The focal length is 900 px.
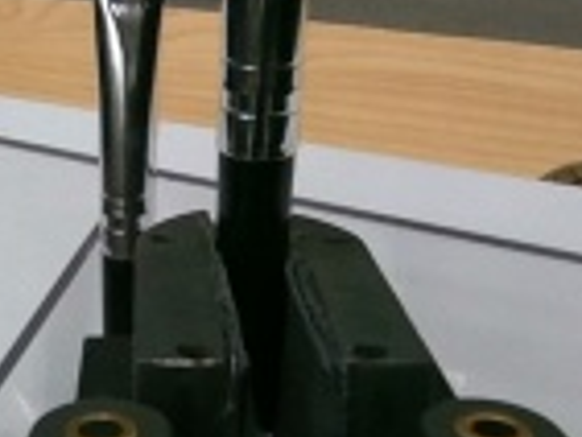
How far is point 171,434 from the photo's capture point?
0.224ft

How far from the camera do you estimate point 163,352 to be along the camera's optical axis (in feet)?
0.250

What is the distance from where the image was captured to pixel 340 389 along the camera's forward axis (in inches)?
3.00

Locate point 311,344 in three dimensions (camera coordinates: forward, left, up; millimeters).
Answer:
(84, -2, -12)

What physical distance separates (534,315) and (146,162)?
0.055m

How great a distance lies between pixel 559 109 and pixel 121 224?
24.7 centimetres

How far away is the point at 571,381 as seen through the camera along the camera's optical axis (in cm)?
12.5

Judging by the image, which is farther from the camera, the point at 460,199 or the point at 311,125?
the point at 311,125

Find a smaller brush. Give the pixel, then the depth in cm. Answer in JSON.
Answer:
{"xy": [125, 51], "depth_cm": 11.5}

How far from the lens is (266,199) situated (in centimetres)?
9.4

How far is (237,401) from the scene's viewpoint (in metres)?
0.078

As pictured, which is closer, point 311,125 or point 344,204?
point 344,204

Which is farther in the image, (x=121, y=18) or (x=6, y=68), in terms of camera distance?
(x=6, y=68)

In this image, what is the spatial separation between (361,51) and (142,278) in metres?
0.275

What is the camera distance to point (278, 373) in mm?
96

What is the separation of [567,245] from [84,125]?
15.6cm

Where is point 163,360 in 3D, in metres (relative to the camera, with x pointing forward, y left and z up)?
(0.075, 0.011, -0.012)

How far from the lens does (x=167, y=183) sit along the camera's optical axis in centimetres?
27.7
